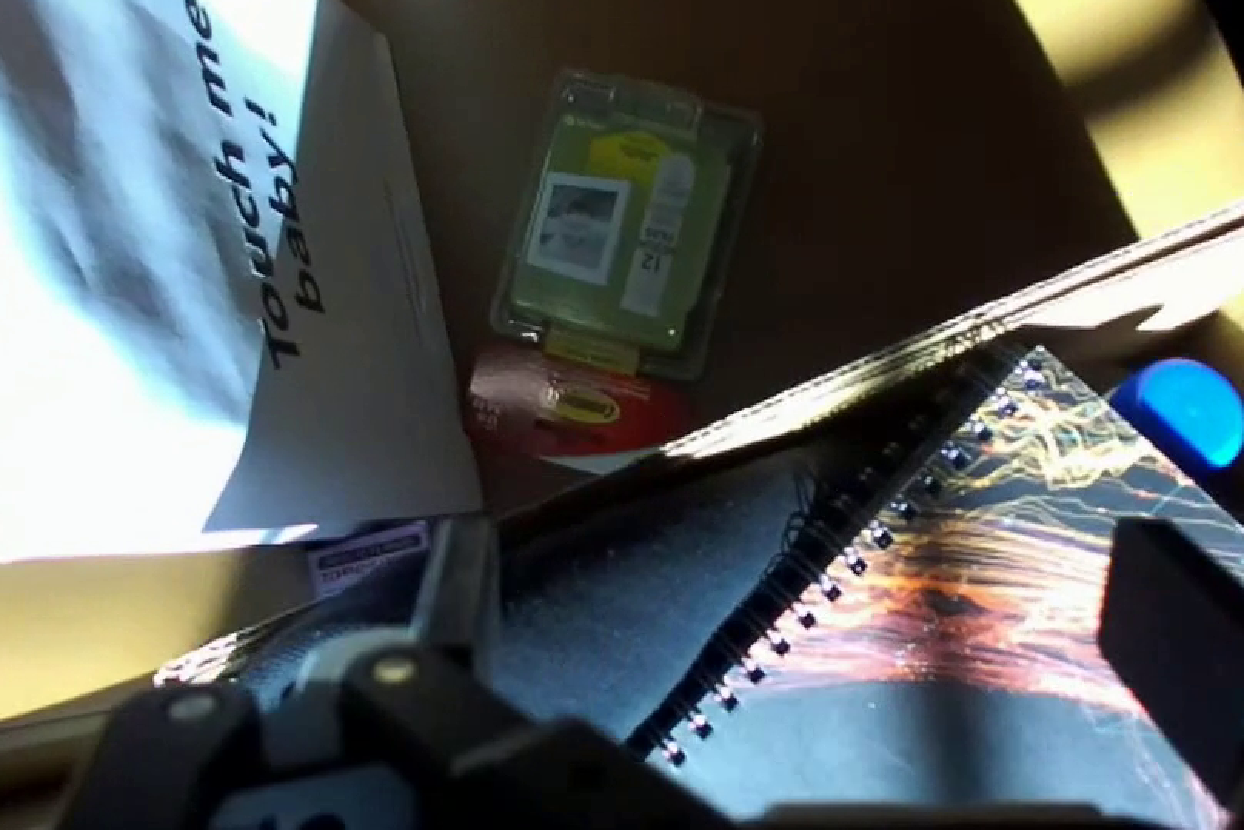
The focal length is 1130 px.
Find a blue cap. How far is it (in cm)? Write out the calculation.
Location: (1193, 415)
Opposite edges: (1142, 369), (1240, 453)
Apparent span = √((1240 − 1142)² + (453 − 369)²) = 129 px
Actual span ≈ 3.2 cm
Depth = focal length × actual span / apparent span = 1130 × 3.2 / 129 = 28.0 cm
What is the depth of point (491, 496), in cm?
51.7
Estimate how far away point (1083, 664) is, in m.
0.263
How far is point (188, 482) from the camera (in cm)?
29.2
